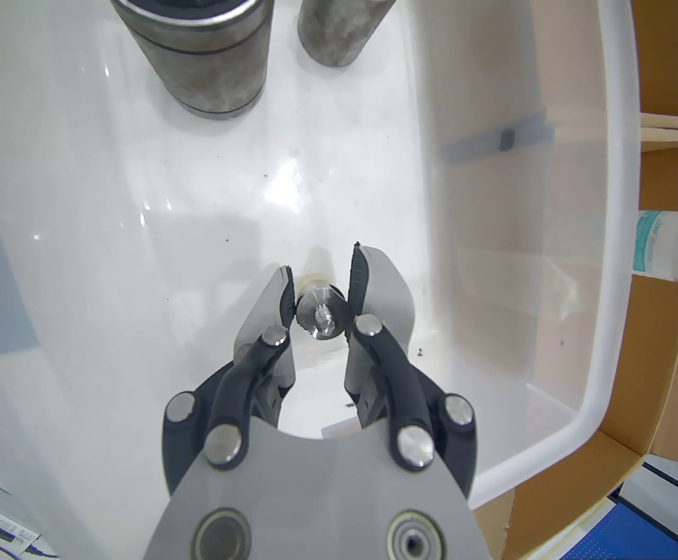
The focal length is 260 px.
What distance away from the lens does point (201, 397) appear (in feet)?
0.238

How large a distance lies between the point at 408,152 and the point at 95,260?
7.29 inches

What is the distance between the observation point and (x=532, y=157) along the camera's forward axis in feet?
0.329

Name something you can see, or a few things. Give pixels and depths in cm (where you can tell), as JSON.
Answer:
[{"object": "sleeve", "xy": [201, 53], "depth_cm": 7.8}, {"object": "cylinder", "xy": [340, 32], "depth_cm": 10.9}, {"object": "small metal stud", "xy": [318, 316]}, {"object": "bin", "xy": [528, 211], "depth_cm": 10.8}]

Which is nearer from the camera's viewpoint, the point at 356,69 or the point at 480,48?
the point at 480,48

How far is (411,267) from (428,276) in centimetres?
1.5

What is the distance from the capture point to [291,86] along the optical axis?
13.3cm

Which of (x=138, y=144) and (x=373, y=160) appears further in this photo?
(x=373, y=160)

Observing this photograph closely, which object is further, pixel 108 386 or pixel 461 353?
pixel 461 353

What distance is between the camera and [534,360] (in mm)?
120

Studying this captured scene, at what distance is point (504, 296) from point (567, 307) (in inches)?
1.19

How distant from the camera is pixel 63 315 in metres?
0.127

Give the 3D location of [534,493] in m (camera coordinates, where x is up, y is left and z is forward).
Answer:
(-0.229, -0.213, 0.231)

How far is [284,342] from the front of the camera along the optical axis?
0.087 meters

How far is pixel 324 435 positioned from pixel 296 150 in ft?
0.632

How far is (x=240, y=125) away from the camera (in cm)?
13.1

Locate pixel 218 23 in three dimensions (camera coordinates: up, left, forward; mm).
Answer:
(70, 31, 67)

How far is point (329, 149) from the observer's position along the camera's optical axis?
14.4 centimetres
